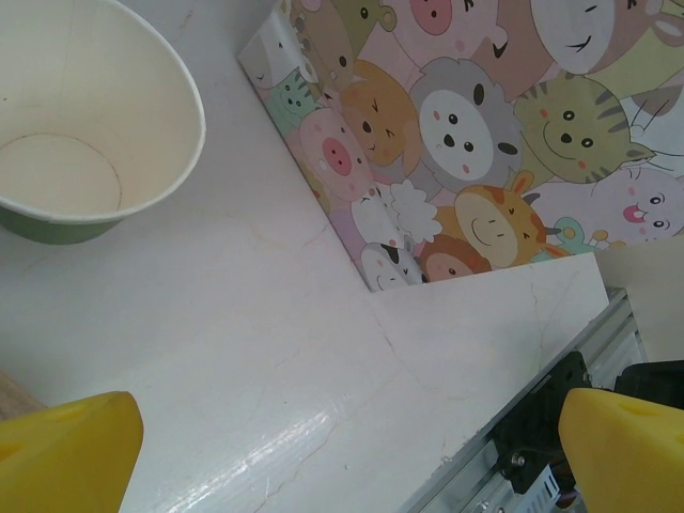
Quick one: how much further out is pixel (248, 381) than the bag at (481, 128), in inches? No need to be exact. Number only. 2
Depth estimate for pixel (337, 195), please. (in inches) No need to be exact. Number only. 12
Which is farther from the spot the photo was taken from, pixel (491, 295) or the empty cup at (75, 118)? pixel (491, 295)
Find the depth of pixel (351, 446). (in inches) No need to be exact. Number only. 12
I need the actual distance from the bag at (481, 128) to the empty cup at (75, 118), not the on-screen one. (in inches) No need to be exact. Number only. 8
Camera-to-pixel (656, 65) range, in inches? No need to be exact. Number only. 6
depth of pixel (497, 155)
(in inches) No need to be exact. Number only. 9
